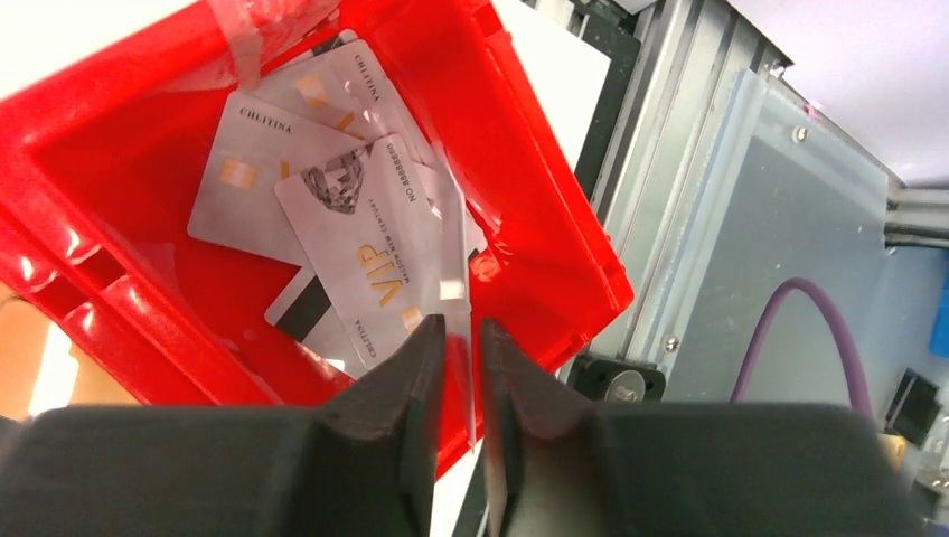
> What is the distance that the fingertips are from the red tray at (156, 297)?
8.0 centimetres
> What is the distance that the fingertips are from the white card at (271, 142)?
9.8 centimetres
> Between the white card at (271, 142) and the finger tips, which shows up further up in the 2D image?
the white card at (271, 142)
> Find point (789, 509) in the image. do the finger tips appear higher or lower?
higher
